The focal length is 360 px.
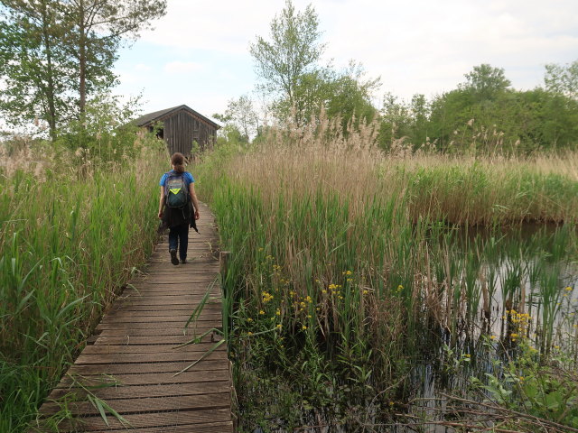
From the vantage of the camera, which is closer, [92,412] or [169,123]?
[92,412]

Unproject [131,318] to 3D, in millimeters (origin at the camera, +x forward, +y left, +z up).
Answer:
(3488, 1533, -997)

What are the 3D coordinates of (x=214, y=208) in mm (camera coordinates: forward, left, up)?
(7910, 1643, 169)

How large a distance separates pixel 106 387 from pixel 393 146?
17.5ft

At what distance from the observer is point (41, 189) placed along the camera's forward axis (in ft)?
12.4

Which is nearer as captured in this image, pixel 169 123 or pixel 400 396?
pixel 400 396

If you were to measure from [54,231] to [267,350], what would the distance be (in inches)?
89.7

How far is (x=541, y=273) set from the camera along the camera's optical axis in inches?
167

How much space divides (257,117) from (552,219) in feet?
30.5

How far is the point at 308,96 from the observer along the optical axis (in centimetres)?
2472

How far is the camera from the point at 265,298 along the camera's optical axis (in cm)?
384

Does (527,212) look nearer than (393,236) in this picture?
No

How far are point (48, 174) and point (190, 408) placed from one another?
400 centimetres

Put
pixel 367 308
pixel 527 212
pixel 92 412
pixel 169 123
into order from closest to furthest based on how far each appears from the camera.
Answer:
pixel 92 412
pixel 367 308
pixel 527 212
pixel 169 123

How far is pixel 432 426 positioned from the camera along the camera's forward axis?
2.91 m

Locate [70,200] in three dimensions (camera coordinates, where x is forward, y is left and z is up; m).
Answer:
(3.95, 2.40, 0.17)

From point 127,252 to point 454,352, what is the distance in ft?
12.9

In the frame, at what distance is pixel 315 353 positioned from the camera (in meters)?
3.33

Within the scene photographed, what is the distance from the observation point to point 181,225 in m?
4.99

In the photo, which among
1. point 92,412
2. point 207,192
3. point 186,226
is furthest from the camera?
point 207,192

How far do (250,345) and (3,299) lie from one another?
6.67 ft

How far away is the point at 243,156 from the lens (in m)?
6.95

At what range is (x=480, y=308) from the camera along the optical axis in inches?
182
